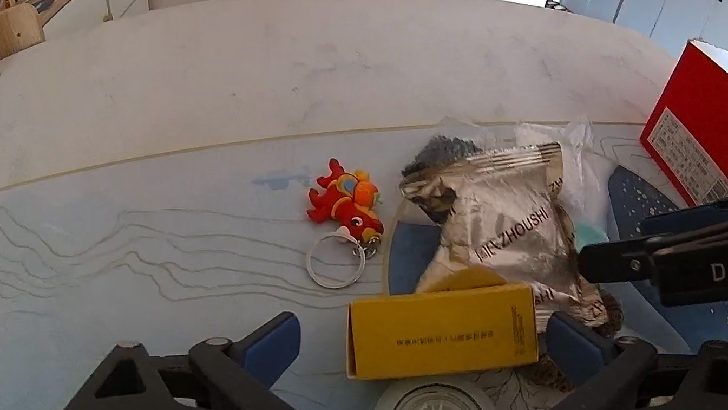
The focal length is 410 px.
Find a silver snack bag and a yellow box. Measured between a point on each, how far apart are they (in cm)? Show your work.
Silver snack bag: at (496, 199), depth ≈ 18.9 cm
Yellow box: at (466, 329), depth ≈ 14.1 cm
Difference across the image ≈ 5.2 cm
Depth difference = 18.9 - 14.1 = 4.8 cm
Total distance = √(difference across the image² + depth difference²) = √(5.2² + 4.8²) = 7.1 cm
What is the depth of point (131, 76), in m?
0.292
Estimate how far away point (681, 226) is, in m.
0.189
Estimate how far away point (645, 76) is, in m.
0.449
